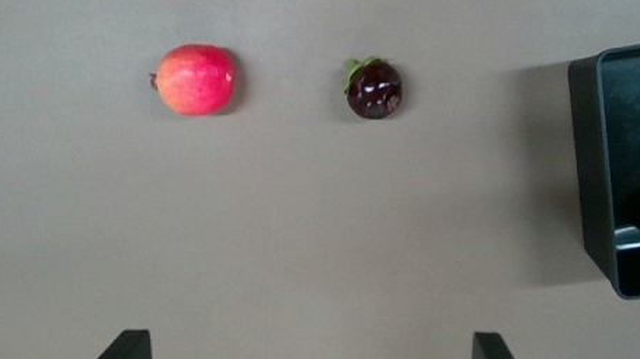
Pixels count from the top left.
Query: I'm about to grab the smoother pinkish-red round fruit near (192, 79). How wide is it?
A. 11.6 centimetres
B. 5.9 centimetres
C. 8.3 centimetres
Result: C
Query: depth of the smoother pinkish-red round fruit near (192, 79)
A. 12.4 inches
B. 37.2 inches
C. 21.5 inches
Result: C
